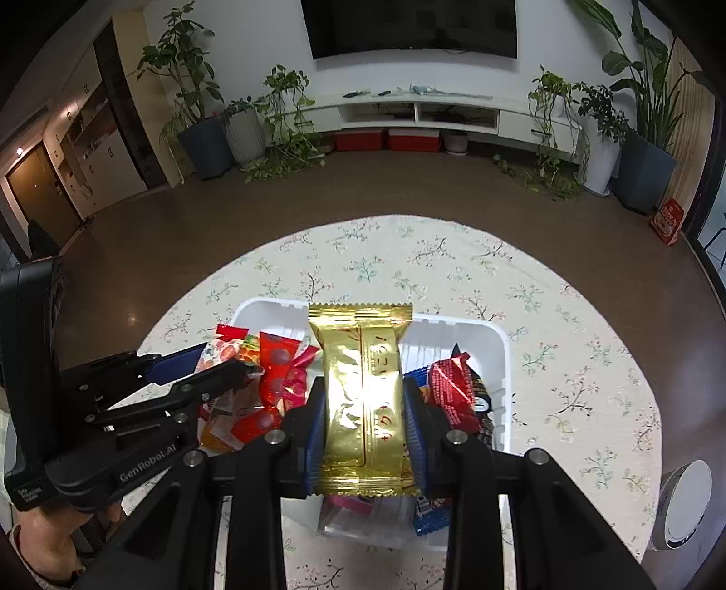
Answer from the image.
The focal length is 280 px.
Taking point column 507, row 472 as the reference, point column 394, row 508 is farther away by 11.7 cm.
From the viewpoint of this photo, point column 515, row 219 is 111.2 cm away.
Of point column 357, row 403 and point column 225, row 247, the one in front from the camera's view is point column 357, row 403.
